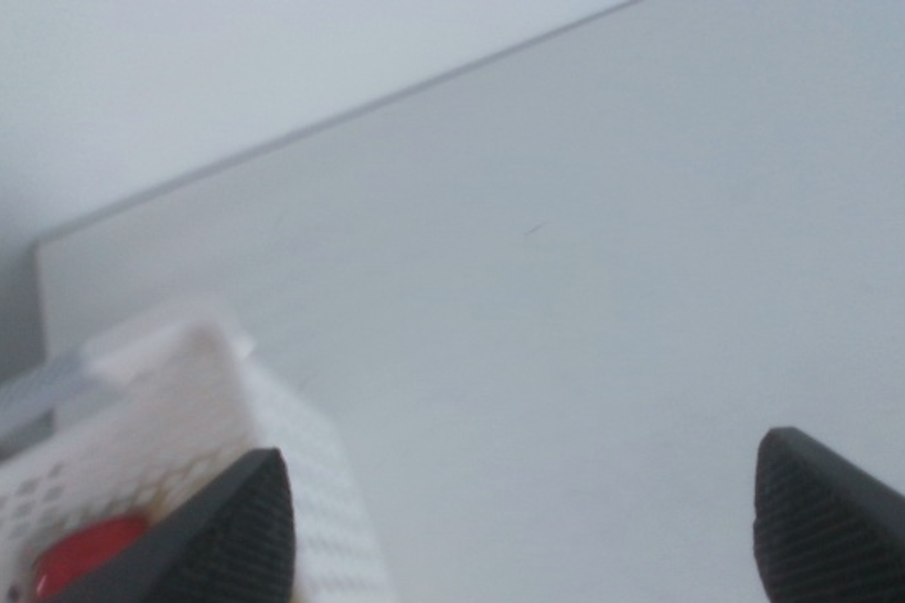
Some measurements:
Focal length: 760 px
<question>With pixel x growing to the right, is the dustbin seen at (152, 420)'s x-coordinate larger or smaller than the gripper's in the camera image?
1. smaller
2. larger</question>
<answer>1</answer>
<question>In a selfie-style mirrored version of this photo, is the can seen at (83, 553) on the right side?
1. yes
2. no</question>
<answer>1</answer>
<question>Treating the picture as a map oriented with south at the top, which is further south: the dustbin seen at (152, 420) or the can seen at (83, 553)?
1. the can
2. the dustbin</question>
<answer>2</answer>
<question>After a pan to centre the dustbin seen at (152, 420) that stops halfway, on which side of centre does the dustbin seen at (152, 420) remain, right or left?
1. right
2. left</question>
<answer>2</answer>
<question>After turning the picture upside down, would the dustbin seen at (152, 420) end up nearer the bottom edge than the can seen at (83, 553)?
1. yes
2. no</question>
<answer>1</answer>
<question>Is the can seen at (83, 553) lost if only the right half of the frame is kept?
1. yes
2. no</question>
<answer>1</answer>
